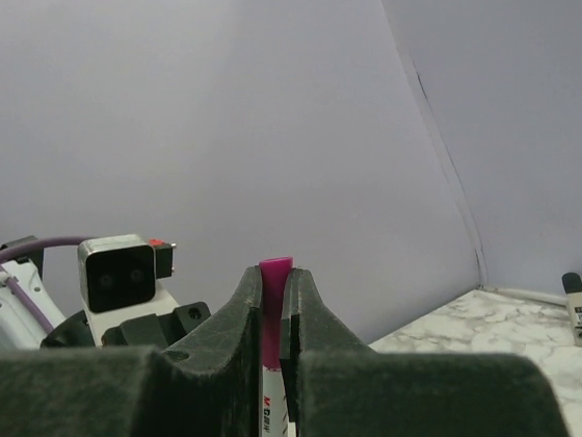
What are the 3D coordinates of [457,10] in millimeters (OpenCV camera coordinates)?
(302, -376, 736)

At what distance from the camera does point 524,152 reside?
719 millimetres

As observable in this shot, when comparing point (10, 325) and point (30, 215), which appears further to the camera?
point (30, 215)

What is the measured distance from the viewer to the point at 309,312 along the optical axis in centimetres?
9.8

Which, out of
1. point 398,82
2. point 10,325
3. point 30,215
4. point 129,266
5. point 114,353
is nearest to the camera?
point 114,353

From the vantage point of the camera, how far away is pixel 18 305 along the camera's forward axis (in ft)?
1.253

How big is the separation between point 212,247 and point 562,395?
58.3 centimetres

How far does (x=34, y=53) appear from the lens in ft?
2.202

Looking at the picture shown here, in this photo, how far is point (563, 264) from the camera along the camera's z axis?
0.720 metres

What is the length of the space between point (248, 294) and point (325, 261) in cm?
72.7

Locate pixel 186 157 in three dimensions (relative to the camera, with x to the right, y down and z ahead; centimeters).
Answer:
(-18.8, -11.0, 74.4)

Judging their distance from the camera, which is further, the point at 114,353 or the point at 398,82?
the point at 398,82

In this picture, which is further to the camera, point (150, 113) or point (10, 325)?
point (150, 113)

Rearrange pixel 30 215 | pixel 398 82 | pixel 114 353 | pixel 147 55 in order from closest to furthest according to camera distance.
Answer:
pixel 114 353 → pixel 30 215 → pixel 147 55 → pixel 398 82

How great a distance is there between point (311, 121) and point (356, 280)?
338mm

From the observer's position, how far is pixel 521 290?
2.699 ft

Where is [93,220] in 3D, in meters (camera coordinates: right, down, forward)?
(-0.338, 0.003, 0.702)

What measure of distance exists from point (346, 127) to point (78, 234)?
1.773ft

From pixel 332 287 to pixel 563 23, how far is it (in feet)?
1.906

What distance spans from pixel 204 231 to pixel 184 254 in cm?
5.5

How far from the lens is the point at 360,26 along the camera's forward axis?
0.852 meters

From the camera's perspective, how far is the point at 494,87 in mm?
728

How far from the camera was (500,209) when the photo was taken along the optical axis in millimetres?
819
